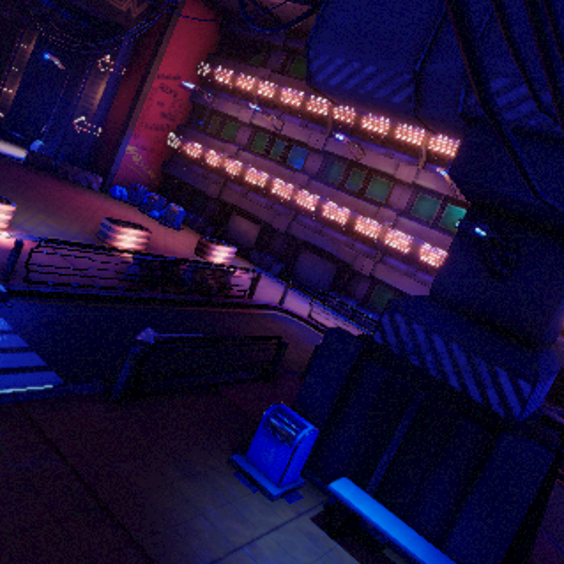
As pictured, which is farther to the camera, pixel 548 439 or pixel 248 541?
pixel 548 439

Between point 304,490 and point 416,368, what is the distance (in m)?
2.98

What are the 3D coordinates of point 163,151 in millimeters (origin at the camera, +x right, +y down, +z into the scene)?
(-7438, -8220, 33750)

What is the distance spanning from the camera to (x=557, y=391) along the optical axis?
26.2 meters

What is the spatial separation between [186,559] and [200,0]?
30350mm

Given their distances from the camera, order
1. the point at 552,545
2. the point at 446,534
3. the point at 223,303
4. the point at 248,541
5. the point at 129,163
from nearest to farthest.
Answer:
the point at 248,541
the point at 446,534
the point at 552,545
the point at 223,303
the point at 129,163

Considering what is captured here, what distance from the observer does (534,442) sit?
1015cm

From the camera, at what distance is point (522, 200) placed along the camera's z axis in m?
10.3

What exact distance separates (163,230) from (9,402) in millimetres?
20128

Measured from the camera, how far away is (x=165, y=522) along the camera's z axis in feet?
27.2

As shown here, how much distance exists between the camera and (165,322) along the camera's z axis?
53.9 ft

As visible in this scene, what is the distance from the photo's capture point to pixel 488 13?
31.7 feet

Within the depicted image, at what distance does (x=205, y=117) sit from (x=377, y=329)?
2576 centimetres

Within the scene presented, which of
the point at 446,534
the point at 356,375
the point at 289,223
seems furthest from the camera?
the point at 289,223

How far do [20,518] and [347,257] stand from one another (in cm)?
2230

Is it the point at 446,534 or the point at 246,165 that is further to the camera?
the point at 246,165

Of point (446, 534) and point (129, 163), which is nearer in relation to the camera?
point (446, 534)

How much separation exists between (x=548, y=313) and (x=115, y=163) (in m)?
26.0

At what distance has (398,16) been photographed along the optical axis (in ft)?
39.4

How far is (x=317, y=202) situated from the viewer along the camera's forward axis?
28.2 m

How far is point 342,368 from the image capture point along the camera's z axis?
1116 cm

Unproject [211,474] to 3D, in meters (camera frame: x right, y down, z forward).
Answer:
(-1.26, 3.15, 9.96)

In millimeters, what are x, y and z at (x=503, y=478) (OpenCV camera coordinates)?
(3300, 2908, 9803)
